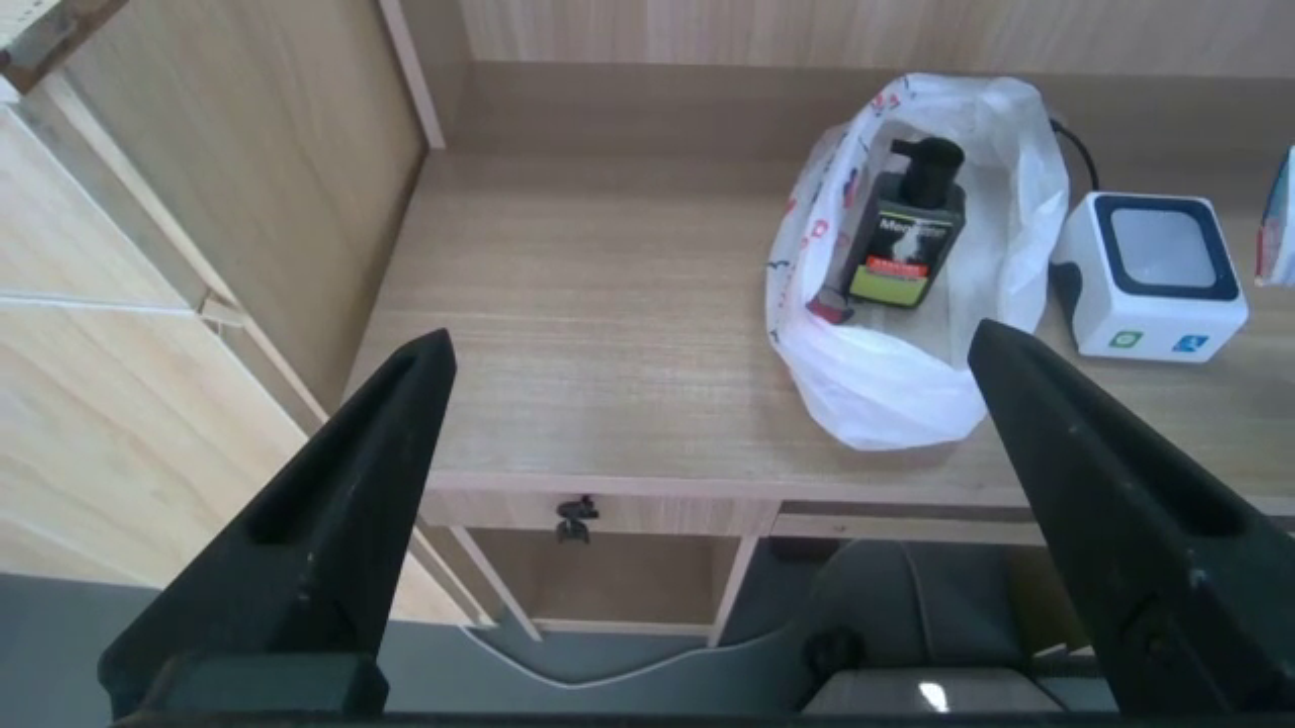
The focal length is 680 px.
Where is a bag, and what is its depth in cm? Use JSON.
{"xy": [879, 367], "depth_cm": 37.8}
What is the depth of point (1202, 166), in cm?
59.1
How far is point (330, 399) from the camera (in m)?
0.495
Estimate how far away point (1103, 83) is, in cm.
65.6
